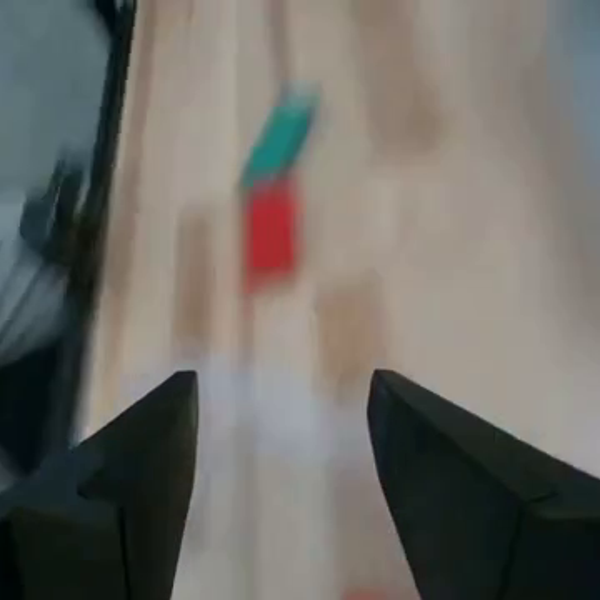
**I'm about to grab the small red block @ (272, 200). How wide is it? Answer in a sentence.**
That'd be about 2.9 centimeters.

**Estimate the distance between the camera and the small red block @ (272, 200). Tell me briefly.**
About 32.7 centimeters from the camera.

